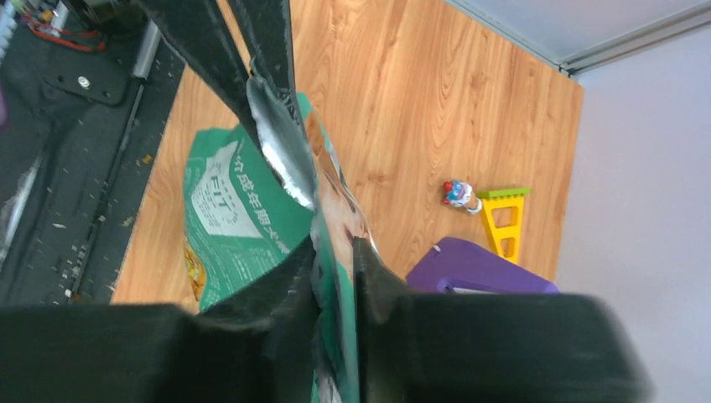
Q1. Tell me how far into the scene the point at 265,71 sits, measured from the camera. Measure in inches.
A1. 4.2 in.

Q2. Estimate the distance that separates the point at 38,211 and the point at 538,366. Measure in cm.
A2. 47.7 cm.

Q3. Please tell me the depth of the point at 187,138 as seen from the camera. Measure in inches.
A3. 16.9 in.

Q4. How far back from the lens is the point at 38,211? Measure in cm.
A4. 36.7 cm.

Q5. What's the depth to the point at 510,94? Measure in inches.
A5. 25.7 in.

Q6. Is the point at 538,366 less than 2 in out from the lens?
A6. Yes.

